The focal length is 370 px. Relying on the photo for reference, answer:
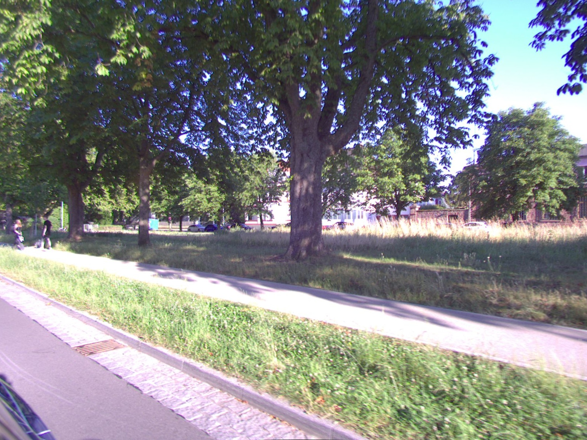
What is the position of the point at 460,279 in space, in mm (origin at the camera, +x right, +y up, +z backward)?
(3644, -1271, -7904)

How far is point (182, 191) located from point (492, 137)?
53.6 feet

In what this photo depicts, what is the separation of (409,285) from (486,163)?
27462mm

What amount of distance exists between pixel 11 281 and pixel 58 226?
64.1 meters

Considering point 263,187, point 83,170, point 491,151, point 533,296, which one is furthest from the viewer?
point 263,187

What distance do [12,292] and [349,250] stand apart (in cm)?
1109

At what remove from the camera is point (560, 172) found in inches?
962

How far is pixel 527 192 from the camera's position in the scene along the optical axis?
2737 centimetres

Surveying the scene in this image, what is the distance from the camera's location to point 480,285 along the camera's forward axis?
23.6 ft

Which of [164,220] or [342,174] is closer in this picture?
[342,174]

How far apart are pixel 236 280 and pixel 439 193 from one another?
27823 millimetres

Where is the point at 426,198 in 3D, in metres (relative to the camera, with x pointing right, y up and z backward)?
(12.09, 1.85, -32.84)

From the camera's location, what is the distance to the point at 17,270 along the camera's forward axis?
1297 cm

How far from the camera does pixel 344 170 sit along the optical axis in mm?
16377

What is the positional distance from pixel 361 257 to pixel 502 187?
20189mm

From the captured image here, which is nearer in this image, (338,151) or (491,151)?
(338,151)

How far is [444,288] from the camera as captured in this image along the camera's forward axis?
7182 mm

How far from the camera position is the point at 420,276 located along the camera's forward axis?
336 inches

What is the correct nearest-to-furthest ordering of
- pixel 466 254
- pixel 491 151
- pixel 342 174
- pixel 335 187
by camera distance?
pixel 466 254, pixel 335 187, pixel 342 174, pixel 491 151

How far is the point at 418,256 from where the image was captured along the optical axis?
14.3 m

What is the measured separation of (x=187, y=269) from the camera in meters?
12.0

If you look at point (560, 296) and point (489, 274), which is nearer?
point (560, 296)

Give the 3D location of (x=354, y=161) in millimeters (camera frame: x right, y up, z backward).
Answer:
(2948, 2730, -17378)
